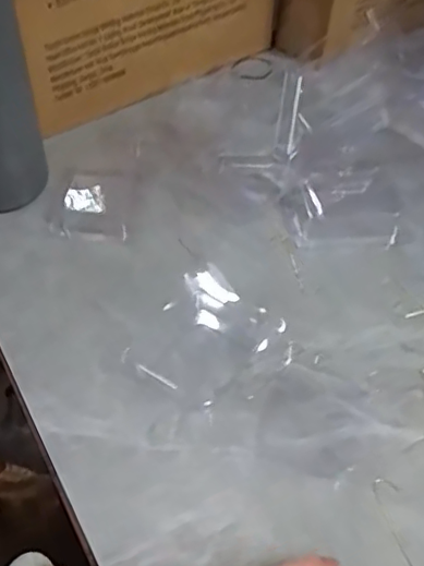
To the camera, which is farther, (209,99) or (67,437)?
(209,99)

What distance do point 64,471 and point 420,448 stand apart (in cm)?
21.5

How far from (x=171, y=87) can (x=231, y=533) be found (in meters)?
0.456

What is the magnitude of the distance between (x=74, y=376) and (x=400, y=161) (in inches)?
12.23

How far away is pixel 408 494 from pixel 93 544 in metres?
0.182

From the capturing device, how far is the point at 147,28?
0.590 metres

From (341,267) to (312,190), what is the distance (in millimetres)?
73

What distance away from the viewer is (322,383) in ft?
1.383

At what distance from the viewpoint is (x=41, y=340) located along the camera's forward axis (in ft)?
1.423

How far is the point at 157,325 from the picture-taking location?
450 millimetres

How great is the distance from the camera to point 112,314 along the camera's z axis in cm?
45.4

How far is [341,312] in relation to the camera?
466mm

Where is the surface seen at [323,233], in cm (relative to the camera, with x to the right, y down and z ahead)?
(8.4, -3.8, 51.2)

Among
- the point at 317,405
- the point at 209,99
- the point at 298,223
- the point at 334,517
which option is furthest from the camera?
the point at 209,99

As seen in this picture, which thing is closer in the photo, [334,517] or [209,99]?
[334,517]

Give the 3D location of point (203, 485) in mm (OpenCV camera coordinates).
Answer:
(-7, 121, 370)

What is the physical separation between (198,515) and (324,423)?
98mm

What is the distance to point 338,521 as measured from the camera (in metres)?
0.360

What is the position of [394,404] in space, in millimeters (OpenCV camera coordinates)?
(111, 77, 414)

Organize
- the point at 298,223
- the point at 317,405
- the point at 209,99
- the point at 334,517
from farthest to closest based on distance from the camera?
the point at 209,99
the point at 298,223
the point at 317,405
the point at 334,517

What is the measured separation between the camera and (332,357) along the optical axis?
437 mm

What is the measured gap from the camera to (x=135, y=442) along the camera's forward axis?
387 mm

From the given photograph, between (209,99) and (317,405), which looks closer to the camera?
(317,405)
